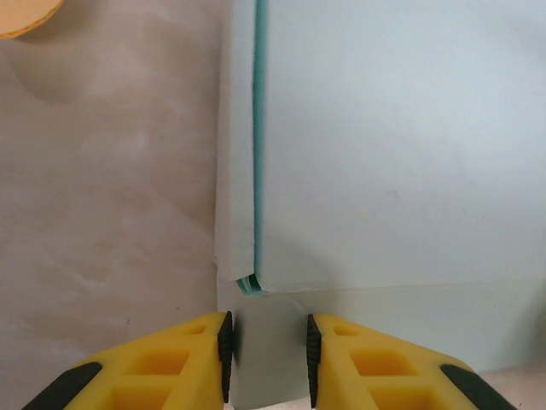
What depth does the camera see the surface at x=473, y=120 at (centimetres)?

Depth: 10.6 cm.

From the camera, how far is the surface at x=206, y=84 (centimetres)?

Roughly 13.0 cm.

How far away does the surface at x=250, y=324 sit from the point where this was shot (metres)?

I'd estimate 0.085 m.

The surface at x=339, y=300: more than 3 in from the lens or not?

yes

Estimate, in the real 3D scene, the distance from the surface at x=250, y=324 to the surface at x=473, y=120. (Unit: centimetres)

Roughly 9.3 cm.

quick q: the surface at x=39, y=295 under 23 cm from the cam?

yes

